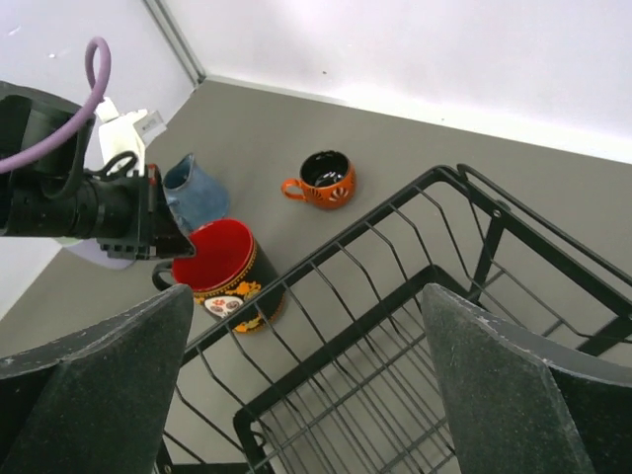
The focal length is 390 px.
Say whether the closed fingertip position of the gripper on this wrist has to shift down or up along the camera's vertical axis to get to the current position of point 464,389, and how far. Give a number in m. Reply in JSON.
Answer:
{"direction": "down", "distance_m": 0.022}

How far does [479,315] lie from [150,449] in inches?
4.02

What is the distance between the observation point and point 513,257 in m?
0.484

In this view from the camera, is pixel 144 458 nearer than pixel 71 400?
No

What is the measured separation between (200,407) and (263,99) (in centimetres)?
56.4

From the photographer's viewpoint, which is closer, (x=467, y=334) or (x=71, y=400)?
(x=71, y=400)

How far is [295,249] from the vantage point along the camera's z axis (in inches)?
22.26

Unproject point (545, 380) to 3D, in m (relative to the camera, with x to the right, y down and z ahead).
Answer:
(0.043, 0.026, 0.072)

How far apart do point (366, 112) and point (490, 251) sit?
43.8 centimetres

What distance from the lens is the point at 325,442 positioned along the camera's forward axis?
41.2cm

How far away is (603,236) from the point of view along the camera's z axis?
0.471 meters

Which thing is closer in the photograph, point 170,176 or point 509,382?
point 509,382

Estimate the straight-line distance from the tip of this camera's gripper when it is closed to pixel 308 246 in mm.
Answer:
413

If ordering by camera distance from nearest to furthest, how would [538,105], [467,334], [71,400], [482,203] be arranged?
[71,400] < [467,334] < [482,203] < [538,105]

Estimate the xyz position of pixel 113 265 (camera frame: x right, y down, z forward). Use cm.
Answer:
(-32.2, 4.0, 61.1)

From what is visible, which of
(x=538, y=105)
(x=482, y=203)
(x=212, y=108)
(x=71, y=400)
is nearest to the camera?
(x=71, y=400)

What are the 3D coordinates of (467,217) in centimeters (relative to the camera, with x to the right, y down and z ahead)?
(20.7, -3.1, 52.6)

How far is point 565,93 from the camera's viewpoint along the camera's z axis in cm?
50.7

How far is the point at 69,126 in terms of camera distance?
0.289 meters

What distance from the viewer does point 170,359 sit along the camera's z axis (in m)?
0.126

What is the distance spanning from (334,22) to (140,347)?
617mm

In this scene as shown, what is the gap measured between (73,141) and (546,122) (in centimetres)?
58.9

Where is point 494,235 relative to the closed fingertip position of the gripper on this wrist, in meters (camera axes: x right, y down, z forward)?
(0.137, -0.024, 0.138)

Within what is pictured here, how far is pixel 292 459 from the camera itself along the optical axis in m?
0.411

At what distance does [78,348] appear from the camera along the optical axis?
0.084 meters

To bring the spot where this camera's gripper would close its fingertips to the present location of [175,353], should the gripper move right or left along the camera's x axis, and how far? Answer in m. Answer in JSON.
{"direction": "left", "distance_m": 0.044}

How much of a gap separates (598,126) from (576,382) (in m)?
0.598
